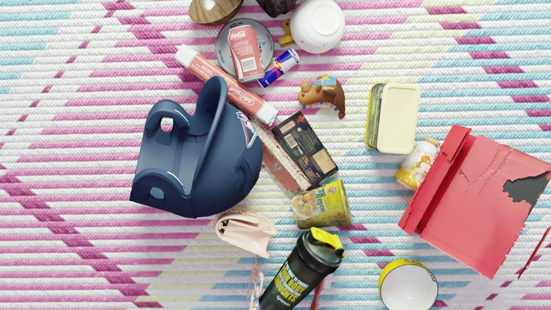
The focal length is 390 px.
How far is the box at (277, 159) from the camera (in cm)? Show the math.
Endpoints: (250, 121), (304, 190)
True size ≈ 18.1 cm
Size in the image = √((304 - 250)² + (190 - 121)²) = 88 px
Depth = focal length × true size / size in the image = 390 × 18.1 / 88 = 80.2 cm
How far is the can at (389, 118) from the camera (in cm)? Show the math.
Endpoints: (393, 83), (393, 154)
True size ≈ 13.7 cm
Size in the image = 154 - 83 = 71 px
Depth = focal length × true size / size in the image = 390 × 13.7 / 71 = 75.3 cm
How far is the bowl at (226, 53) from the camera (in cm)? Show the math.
Endpoints: (215, 47), (274, 47)
True size ≈ 11.8 cm
Size in the image = 274 - 215 = 59 px
Depth = focal length × true size / size in the image = 390 × 11.8 / 59 = 78.0 cm
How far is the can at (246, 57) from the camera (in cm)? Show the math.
Endpoints: (238, 26), (251, 81)
True size ≈ 10.5 cm
Size in the image = √((251 - 238)² + (81 - 26)²) = 57 px
Depth = focal length × true size / size in the image = 390 × 10.5 / 57 = 71.8 cm
